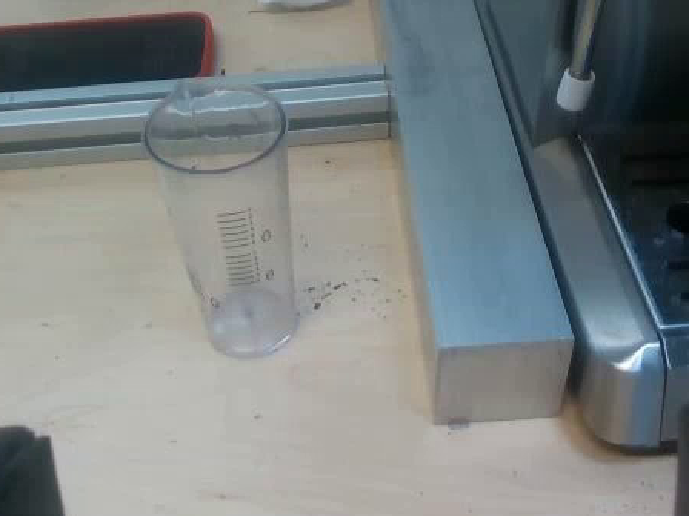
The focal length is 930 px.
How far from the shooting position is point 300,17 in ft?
1.89

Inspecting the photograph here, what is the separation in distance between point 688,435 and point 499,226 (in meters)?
0.27

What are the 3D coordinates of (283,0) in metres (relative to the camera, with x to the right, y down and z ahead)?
(-0.037, -0.158, 0.574)

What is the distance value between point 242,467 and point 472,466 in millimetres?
89

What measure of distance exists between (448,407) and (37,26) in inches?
13.97

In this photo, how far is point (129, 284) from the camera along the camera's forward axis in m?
0.43

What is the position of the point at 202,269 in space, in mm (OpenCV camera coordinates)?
(-55, 4, 359)

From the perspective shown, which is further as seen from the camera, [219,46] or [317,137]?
[219,46]

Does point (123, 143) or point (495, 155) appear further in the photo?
point (123, 143)

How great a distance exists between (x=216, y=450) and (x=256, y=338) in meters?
0.05

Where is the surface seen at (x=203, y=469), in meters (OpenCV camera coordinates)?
(-0.055, 0.082, 0.361)

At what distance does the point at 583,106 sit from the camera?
38.5cm

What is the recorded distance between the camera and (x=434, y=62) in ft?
1.51

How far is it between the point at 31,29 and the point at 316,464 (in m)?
0.34

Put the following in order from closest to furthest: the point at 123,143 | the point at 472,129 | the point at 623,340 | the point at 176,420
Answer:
the point at 623,340 < the point at 176,420 < the point at 472,129 < the point at 123,143

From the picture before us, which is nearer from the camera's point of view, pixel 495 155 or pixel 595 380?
pixel 595 380

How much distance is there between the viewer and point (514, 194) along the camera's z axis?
394 millimetres

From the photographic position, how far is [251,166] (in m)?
0.32

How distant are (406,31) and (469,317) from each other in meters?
0.19

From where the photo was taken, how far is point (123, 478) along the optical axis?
1.180 ft

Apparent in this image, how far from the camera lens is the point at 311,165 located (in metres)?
0.48

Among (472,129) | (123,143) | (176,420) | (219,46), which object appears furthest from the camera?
(219,46)

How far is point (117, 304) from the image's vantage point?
1.386ft
